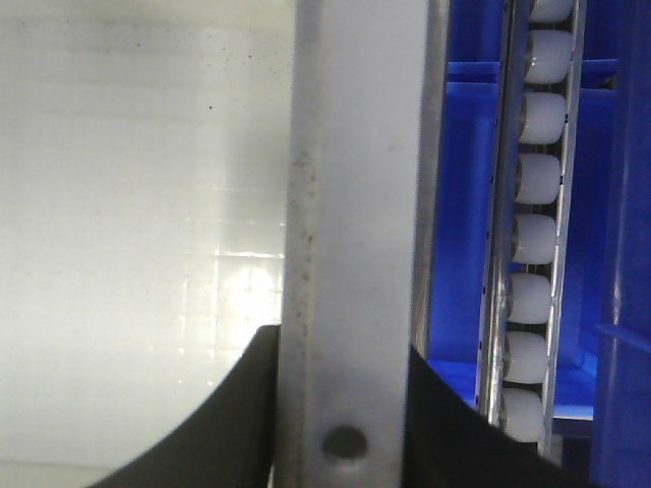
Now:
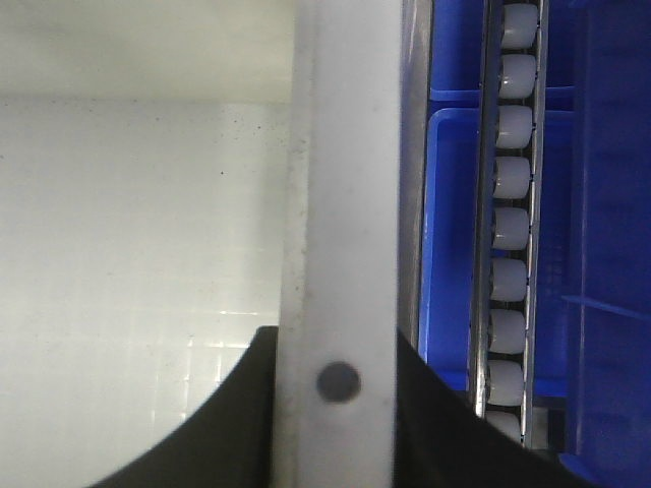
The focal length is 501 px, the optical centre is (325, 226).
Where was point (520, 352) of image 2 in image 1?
[539, 382]
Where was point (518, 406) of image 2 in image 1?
[535, 442]
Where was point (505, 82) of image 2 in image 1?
[532, 64]
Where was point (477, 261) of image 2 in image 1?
[493, 276]
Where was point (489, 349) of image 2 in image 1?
[505, 377]
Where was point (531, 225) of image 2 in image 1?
[558, 235]
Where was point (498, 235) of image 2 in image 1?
[520, 247]
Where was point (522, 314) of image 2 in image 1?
[543, 338]
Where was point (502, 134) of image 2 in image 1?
[528, 127]
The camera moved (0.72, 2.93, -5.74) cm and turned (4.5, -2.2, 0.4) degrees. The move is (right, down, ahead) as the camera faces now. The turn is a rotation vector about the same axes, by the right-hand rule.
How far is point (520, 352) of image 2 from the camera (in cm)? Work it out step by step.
Match in image 1: (539, 382)
Lens distortion: small
Corrected for the turn = (539, 382) rotated by (-4.5, 2.2, -0.4) degrees = (570, 428)
Shift in y = 428 - 352 = 76 px
Pixels from centre = 428 - 226 = 202 px
Depth = (focal length * move down - pixels from centre * move ahead) / shift = (501 * 2.93 - 202 * (-5.74)) / 76 = (1467.93 - (-1159.48)) / 76 = 2627.41 / 76 = 34.6 cm
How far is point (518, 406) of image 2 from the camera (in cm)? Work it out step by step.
Match in image 1: (535, 442)
Lens distortion: small
Corrected for the turn = (535, 442) rotated by (-4.5, 2.2, -0.4) degrees = (568, 493)
Shift in y = 493 - 406 = 87 px
Pixels from centre = 493 - 226 = 267 px
Depth = (focal length * move down - pixels from centre * move ahead) / shift = (501 * 2.93 - 267 * (-5.74)) / 87 = (1467.93 - (-1532.58)) / 87 = 3000.51 / 87 = 34.5 cm
